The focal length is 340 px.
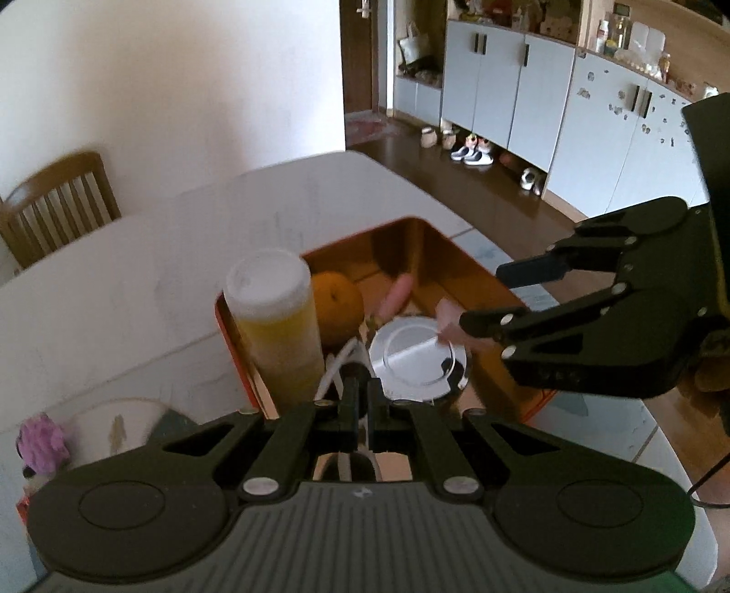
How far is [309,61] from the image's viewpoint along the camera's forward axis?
924 millimetres

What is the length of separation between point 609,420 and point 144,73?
123.1cm

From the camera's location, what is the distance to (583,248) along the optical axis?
6.43 inches

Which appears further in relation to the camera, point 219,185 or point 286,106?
point 286,106

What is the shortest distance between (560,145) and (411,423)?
2.00 meters

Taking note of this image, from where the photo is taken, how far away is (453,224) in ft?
1.25

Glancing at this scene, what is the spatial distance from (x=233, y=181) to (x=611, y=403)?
53.7cm

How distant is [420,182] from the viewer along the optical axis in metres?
1.91

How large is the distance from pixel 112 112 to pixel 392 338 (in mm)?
1077

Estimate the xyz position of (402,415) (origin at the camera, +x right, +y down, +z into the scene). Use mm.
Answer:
(13, 34, 102)

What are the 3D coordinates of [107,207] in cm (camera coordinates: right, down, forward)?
(-77.7, -29.5, 80.2)

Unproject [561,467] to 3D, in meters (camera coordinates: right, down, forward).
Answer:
(0.044, 0.036, 0.059)

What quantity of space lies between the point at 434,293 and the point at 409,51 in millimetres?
2844

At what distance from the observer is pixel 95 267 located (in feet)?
1.14

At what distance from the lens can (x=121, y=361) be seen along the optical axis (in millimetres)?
259

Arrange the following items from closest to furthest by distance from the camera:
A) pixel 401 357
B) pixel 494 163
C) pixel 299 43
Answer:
pixel 401 357, pixel 299 43, pixel 494 163

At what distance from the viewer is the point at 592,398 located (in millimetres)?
229

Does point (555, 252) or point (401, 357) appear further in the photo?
point (401, 357)

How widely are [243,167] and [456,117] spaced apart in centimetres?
171.7

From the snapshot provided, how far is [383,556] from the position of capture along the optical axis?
4.2 cm

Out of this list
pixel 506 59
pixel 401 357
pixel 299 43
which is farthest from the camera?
pixel 506 59

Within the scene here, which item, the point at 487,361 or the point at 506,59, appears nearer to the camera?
the point at 487,361

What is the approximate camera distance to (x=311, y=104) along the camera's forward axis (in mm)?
1047
